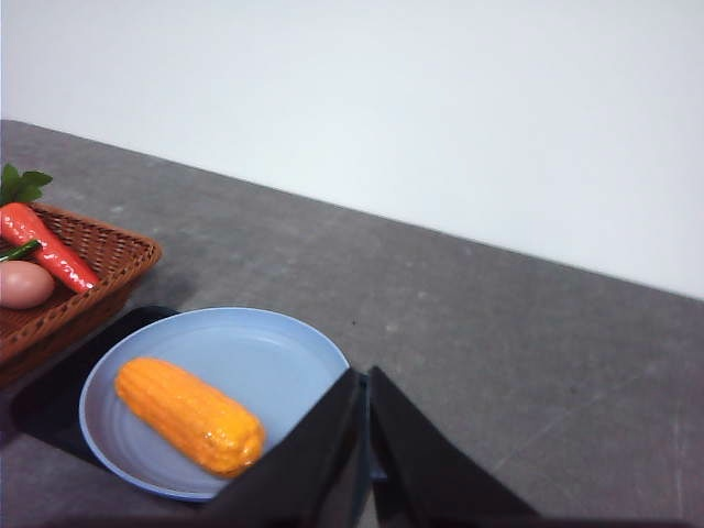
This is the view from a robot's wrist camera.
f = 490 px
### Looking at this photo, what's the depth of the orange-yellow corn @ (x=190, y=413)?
I'd say 13 in.

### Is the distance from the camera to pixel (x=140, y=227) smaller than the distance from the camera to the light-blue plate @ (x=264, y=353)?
no

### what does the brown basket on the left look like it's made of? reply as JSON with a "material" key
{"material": "woven wicker or rattan"}

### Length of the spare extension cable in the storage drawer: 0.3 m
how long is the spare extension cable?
The spare extension cable is 0.3 m long.

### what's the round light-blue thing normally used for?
Serving or holding food

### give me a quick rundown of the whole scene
A dark grey tabletop sits against a plain white wall. On the left, a brown woven basket holds a red pepper, an egg-like item and some greenery, and next to it a light-blue plate holds an orange-yellow corn cob. Dark gripper fingers reach in from the bottom of the view.

